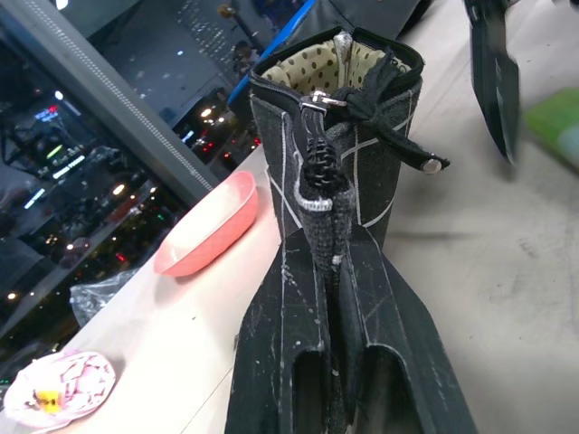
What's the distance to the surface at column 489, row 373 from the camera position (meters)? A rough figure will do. That's 0.12 metres.
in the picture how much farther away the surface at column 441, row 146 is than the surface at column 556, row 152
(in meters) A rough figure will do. It's 0.07 metres deeper.
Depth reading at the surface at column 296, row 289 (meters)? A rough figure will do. The surface at column 296, row 289 sits about 0.07 metres away.
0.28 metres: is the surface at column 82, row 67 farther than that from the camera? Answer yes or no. yes
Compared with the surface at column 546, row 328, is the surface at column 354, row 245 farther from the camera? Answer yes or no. no
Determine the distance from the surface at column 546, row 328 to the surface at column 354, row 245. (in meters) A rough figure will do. 0.09 metres
